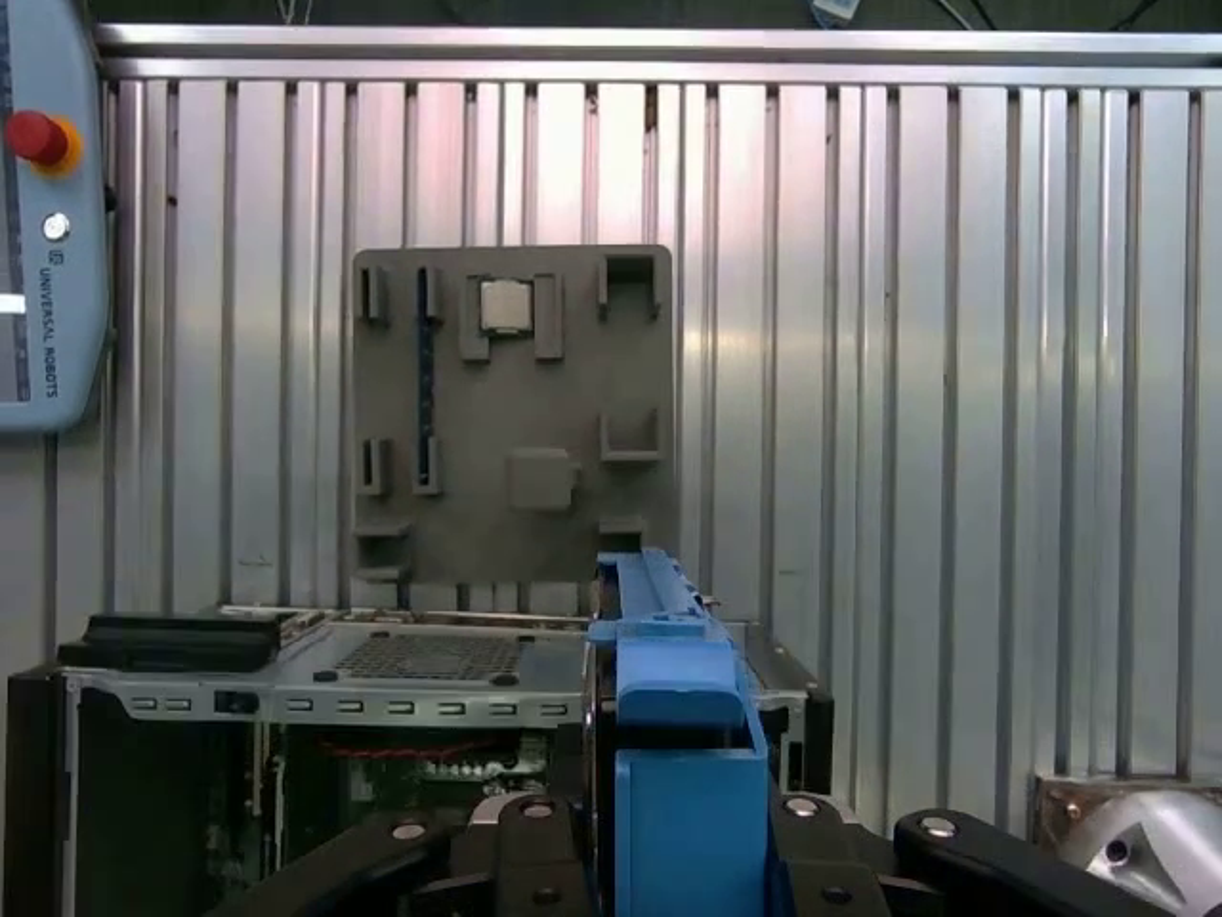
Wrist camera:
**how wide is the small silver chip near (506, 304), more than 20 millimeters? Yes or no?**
Yes.

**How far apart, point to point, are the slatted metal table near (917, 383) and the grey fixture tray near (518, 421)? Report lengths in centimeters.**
26.4 centimeters.

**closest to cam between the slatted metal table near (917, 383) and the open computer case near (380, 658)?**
The open computer case.

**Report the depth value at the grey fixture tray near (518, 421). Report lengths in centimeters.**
49.3 centimeters.

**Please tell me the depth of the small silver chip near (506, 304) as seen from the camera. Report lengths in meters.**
0.484 meters.

